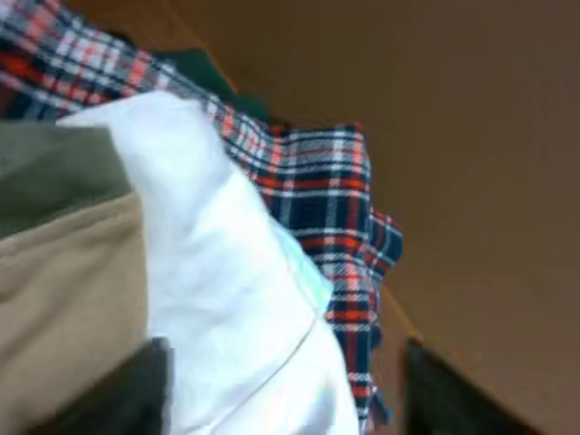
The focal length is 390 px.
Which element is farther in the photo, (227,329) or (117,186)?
(227,329)

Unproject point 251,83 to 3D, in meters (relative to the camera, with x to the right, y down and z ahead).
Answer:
(-0.034, -0.118, 0.348)

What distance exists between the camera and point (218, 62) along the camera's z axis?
35.5 centimetres

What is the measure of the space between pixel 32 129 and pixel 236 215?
0.055 m

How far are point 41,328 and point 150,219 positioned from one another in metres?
0.035

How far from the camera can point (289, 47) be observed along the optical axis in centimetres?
31.3

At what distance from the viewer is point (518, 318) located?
0.334 metres

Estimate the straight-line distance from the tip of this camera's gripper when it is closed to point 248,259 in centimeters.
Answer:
3.2

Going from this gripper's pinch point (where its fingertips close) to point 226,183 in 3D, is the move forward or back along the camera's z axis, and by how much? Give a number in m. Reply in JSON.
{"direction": "forward", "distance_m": 0.024}

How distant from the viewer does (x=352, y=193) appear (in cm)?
21.6

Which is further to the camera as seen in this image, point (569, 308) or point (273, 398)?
point (569, 308)

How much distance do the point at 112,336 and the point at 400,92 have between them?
0.849 ft

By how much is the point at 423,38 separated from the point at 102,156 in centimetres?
24.0

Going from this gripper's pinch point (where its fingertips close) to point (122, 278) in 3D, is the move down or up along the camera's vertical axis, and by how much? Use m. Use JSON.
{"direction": "up", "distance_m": 0.020}

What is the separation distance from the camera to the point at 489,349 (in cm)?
37.1

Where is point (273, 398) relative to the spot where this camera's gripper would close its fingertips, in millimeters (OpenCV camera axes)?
(-4, 18, 19)

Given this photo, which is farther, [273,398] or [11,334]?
[273,398]

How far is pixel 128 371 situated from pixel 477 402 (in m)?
0.062

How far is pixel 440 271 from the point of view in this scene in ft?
1.152

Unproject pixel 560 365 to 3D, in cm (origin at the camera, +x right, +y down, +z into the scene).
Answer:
(23.6, 12.9, 33.9)

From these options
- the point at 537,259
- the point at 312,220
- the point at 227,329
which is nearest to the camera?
the point at 227,329

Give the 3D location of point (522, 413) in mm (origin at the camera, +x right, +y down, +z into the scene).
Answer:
(238, 201, 396)

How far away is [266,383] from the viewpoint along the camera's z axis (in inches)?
4.44

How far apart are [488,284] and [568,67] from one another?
7.07 inches

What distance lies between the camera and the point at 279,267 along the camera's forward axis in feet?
0.398

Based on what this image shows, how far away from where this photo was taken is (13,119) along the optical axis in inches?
5.70

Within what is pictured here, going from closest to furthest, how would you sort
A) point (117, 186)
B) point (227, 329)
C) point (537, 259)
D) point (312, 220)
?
point (117, 186) → point (227, 329) → point (312, 220) → point (537, 259)
